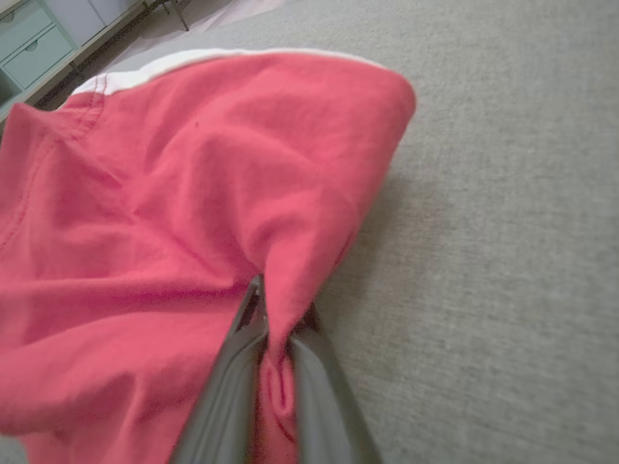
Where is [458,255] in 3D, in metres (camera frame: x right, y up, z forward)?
(0.044, -0.007, 0.100)

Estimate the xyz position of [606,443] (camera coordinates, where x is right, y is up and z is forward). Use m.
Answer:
(0.063, -0.045, 0.068)

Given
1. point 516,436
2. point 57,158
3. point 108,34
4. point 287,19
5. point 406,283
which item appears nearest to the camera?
point 516,436

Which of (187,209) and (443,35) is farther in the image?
(443,35)

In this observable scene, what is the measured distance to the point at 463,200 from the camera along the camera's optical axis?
11.1 centimetres

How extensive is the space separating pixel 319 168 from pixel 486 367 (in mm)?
67

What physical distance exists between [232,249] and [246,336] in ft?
0.117

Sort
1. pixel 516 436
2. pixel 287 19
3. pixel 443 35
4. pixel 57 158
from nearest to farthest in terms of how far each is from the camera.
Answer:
1. pixel 516 436
2. pixel 57 158
3. pixel 443 35
4. pixel 287 19

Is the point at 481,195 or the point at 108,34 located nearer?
the point at 481,195

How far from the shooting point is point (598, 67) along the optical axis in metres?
0.130

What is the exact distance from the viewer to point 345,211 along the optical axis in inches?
3.41

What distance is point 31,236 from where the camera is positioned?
110mm

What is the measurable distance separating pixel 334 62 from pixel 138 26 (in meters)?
2.913

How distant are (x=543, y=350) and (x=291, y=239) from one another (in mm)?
68

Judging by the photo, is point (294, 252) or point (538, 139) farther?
point (538, 139)

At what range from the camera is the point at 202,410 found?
0.057 meters

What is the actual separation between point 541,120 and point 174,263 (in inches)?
5.43

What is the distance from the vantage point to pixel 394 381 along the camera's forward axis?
86 millimetres

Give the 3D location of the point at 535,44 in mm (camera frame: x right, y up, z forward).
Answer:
(96, 80, 149)

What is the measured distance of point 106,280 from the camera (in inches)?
4.01

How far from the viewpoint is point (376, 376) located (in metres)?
0.088

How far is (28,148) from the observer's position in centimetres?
12.9

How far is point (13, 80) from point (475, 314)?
88.27 inches
